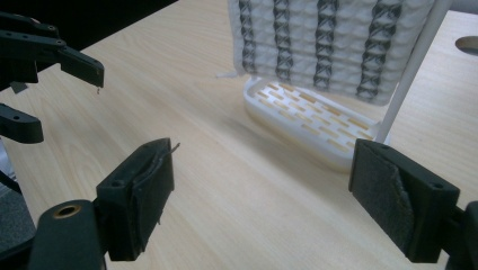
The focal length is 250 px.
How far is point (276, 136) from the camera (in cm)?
26.9
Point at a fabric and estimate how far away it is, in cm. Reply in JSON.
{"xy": [330, 46], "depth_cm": 17.1}
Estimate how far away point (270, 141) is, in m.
0.267
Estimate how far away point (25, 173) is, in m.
0.291
